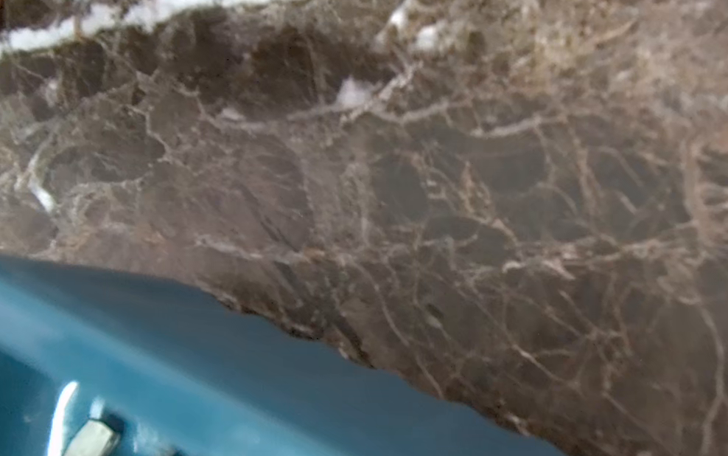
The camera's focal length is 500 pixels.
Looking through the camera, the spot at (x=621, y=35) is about 9 centimetres away.
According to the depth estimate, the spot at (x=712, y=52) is 9 centimetres from the camera.
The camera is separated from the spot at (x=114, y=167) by 15 centimetres.
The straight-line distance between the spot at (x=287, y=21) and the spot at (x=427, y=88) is 4 centimetres.
